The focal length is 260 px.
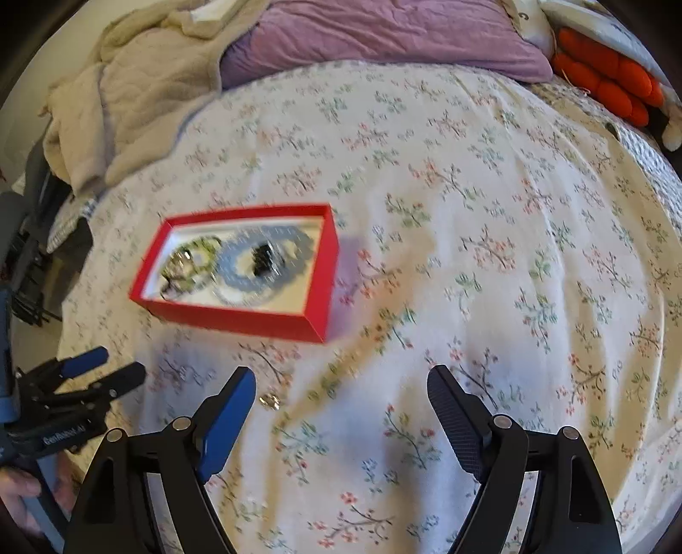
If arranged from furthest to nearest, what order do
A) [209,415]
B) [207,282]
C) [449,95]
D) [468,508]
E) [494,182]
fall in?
[449,95], [494,182], [207,282], [468,508], [209,415]

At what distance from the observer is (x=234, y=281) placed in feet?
0.63

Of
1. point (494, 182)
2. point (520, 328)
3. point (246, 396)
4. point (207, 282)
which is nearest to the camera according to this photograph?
point (246, 396)

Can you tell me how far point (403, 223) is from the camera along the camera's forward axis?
0.23m

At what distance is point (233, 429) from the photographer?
8.3 centimetres

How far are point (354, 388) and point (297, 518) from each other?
0.11 meters

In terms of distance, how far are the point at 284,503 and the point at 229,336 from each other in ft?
0.48

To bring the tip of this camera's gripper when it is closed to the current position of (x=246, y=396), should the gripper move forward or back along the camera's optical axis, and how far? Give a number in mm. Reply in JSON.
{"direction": "back", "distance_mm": 30}

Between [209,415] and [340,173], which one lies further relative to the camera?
[340,173]

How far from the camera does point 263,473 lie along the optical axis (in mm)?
162

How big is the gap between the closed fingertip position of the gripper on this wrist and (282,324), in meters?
0.06

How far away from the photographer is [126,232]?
0.34 m

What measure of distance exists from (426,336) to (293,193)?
20.3cm

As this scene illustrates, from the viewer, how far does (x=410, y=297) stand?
0.640ft

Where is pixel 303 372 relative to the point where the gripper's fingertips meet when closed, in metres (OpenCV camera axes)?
(-0.030, 0.019, 0.064)

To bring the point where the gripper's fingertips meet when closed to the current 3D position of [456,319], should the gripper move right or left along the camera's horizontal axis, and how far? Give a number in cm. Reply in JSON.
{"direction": "right", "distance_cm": 8.6}

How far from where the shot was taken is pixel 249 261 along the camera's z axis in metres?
0.20

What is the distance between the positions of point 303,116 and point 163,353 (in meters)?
0.35

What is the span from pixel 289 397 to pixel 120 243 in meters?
0.42

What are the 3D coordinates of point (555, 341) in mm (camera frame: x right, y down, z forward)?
(176, 35, 163)

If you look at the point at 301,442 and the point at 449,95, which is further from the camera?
the point at 449,95

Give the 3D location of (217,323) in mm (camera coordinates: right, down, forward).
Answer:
(-100, 19, 194)

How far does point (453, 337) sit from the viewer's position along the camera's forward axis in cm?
18.3

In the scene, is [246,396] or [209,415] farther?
[246,396]

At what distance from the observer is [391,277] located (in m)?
0.21

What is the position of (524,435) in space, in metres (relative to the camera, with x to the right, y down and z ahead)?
(0.057, 0.043, 0.059)

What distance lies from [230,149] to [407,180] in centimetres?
26.5
